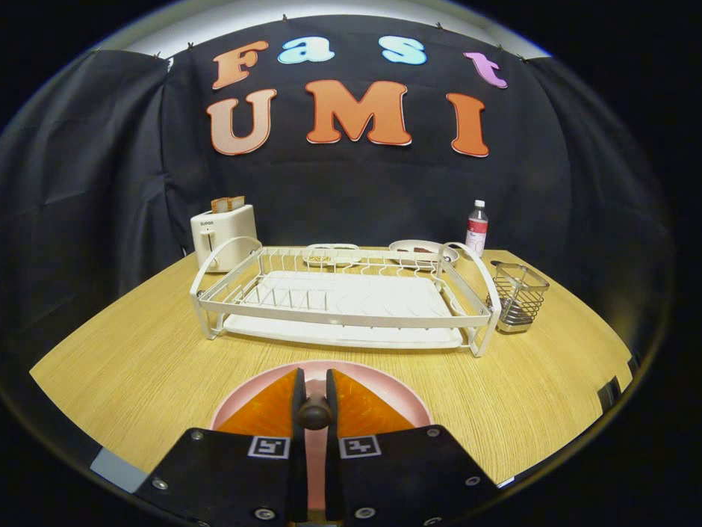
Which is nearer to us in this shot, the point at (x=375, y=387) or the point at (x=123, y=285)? The point at (x=375, y=387) is nearer.
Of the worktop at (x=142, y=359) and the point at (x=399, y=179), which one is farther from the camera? My answer is the point at (x=399, y=179).
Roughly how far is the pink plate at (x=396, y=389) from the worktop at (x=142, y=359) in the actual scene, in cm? Roughly 33.2cm in a straight line.
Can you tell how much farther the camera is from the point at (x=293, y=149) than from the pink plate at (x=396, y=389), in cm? About 52.1cm.
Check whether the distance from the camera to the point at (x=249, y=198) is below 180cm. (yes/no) Yes.
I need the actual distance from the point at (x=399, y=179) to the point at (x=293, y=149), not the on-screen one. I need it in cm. 36.7cm
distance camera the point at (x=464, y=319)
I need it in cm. Depth: 25.4cm.
